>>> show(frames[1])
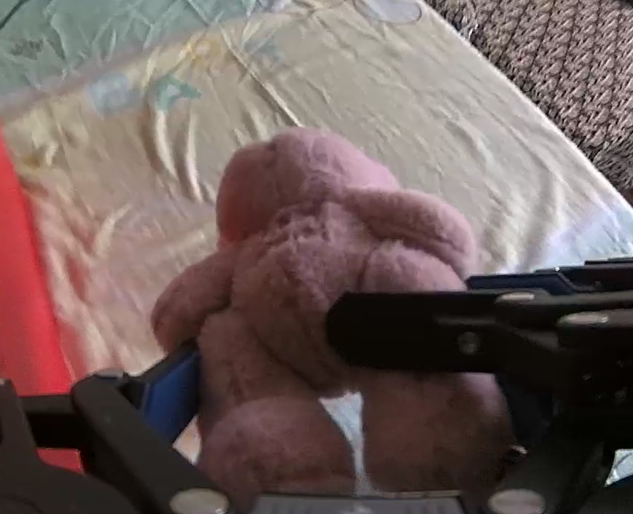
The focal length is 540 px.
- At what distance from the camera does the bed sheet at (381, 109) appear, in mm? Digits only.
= 404
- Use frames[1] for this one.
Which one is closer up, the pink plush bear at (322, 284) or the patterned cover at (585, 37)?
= pink plush bear
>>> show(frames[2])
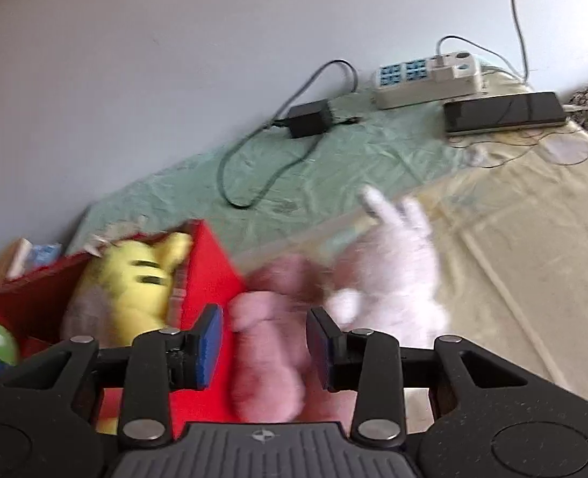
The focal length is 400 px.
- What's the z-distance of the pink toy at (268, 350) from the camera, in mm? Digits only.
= 257
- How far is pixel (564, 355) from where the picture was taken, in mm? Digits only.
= 230
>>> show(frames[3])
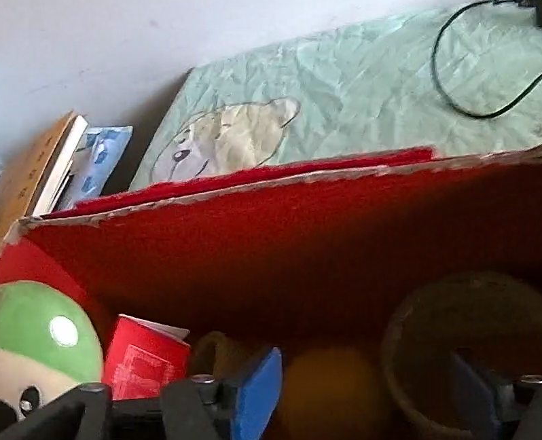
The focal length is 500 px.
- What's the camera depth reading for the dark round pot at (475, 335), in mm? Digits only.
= 220
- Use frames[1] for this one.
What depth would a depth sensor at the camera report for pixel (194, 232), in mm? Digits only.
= 325
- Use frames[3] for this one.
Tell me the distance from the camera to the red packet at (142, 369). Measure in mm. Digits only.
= 253
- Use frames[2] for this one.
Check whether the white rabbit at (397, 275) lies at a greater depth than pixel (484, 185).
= No.
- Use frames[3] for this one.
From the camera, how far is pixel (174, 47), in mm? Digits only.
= 629
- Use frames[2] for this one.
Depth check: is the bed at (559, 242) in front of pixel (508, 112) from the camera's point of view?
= Yes.
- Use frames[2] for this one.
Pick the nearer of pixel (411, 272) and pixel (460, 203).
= pixel (411, 272)
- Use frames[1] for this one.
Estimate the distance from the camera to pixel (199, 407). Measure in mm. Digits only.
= 131
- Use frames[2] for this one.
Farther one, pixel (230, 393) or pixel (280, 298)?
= pixel (280, 298)
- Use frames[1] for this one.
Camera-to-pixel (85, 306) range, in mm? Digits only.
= 290
